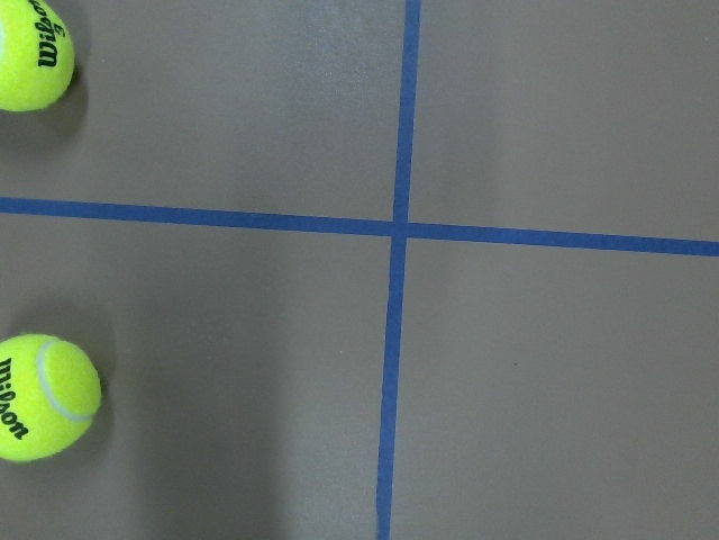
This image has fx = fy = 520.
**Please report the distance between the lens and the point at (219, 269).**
Roughly 333 millimetres.

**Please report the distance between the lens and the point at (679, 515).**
Roughly 344 millimetres.

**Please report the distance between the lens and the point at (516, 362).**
Roughly 340 millimetres.

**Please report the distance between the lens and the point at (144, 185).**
Roughly 332 millimetres.

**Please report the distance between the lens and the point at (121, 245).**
Roughly 330 millimetres.

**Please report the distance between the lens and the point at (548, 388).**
Roughly 341 millimetres.

